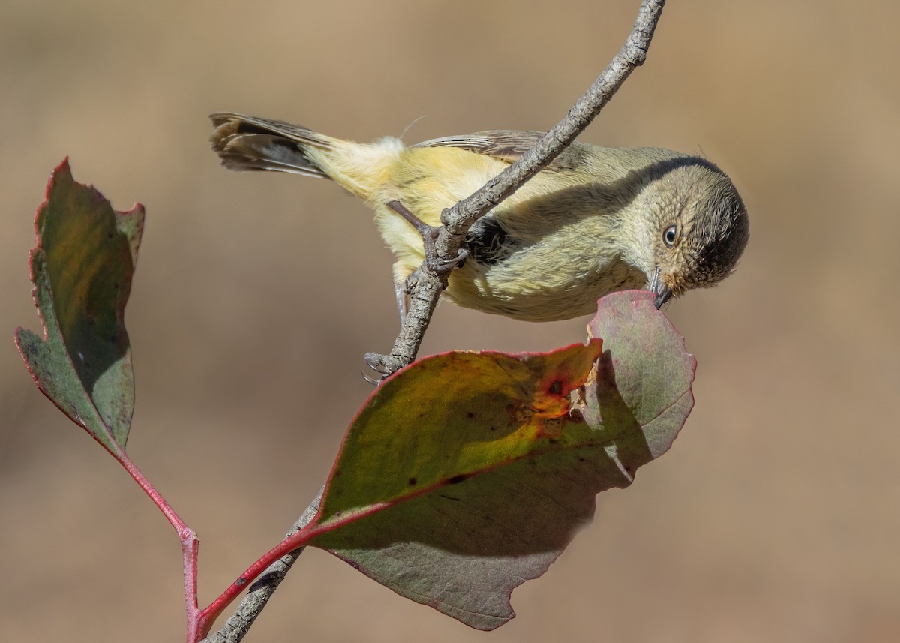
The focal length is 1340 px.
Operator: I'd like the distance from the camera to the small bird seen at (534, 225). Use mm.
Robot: 199
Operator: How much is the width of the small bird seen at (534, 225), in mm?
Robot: 28
